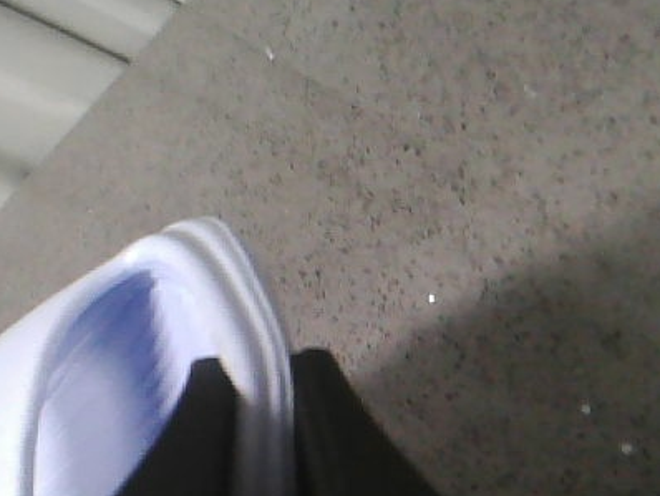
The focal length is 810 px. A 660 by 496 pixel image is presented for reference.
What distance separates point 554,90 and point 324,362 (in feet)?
0.781

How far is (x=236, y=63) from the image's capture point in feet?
1.674

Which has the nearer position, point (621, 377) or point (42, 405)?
point (42, 405)

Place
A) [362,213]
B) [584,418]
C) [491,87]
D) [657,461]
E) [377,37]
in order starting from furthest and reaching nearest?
1. [377,37]
2. [362,213]
3. [491,87]
4. [584,418]
5. [657,461]

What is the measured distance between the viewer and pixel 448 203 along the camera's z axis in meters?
0.340

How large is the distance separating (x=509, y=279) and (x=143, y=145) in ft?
1.126

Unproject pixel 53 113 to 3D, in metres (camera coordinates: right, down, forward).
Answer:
(-0.237, -0.115, 0.677)

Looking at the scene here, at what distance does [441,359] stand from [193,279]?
0.199m

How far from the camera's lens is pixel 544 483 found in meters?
0.269

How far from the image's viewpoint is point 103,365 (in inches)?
6.54

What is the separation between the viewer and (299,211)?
1.350 ft

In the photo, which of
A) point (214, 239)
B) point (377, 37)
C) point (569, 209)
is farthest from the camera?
point (377, 37)

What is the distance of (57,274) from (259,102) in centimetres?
23.8

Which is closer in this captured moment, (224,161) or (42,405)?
(42,405)

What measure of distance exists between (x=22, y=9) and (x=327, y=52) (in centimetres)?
29.5

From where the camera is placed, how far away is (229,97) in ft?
1.644

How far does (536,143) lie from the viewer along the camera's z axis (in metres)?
0.317

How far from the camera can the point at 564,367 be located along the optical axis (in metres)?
0.276

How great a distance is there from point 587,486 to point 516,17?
0.190 metres

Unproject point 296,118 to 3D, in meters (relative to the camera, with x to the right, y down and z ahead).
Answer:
(-0.018, -0.071, 0.440)

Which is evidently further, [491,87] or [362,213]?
[362,213]

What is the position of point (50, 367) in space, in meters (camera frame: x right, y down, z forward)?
(-0.056, 0.024, 0.161)

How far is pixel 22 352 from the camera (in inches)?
6.47
